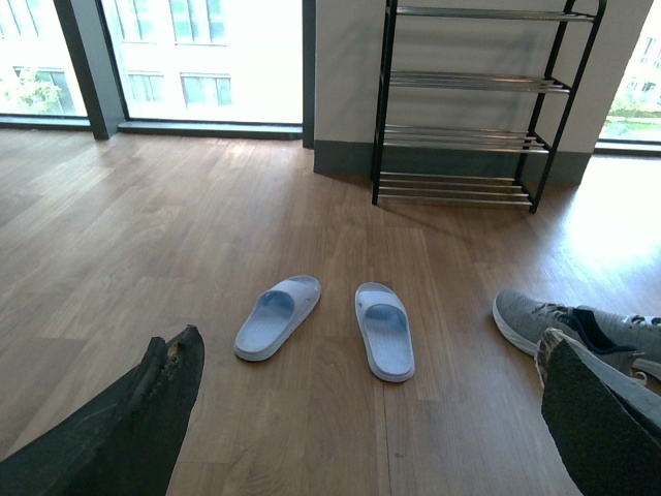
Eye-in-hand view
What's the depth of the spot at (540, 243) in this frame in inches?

It's about 42.2 inches away.

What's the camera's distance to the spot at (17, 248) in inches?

It's 40.3 inches away.

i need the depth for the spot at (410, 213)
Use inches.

I'd estimate 47.7 inches.

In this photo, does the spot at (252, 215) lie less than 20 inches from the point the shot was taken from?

nope

